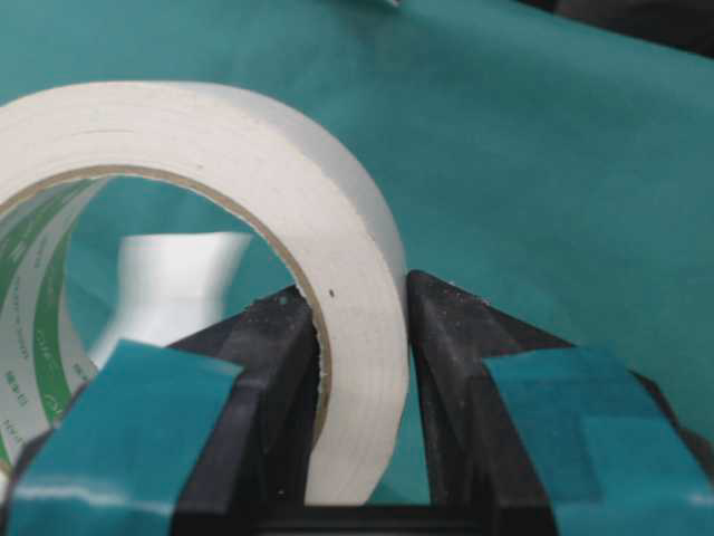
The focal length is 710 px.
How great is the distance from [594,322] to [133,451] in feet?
0.83

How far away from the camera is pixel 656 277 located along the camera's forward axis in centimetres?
28.2

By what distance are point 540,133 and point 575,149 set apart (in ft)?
0.05

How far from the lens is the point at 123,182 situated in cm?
41.3

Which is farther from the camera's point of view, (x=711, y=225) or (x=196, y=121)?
(x=711, y=225)

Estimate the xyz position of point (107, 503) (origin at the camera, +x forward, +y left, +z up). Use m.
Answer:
(0.064, 0.021, -0.022)

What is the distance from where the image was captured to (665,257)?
281mm

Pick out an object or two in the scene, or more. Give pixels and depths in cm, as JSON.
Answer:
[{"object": "duct tape", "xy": [258, 156], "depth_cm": 11.9}]

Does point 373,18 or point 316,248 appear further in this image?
point 373,18

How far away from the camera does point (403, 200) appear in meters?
0.34

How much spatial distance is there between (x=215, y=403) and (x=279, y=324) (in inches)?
1.30

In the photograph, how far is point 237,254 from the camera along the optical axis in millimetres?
373

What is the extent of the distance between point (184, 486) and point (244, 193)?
64mm

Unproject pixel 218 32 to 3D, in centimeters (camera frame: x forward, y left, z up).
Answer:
(39.0, 7.0, 12.6)

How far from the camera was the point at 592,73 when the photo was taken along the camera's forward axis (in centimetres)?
29.8

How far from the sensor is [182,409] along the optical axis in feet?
0.25

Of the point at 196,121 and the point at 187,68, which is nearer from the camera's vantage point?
the point at 196,121

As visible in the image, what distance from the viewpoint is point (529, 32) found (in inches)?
12.33
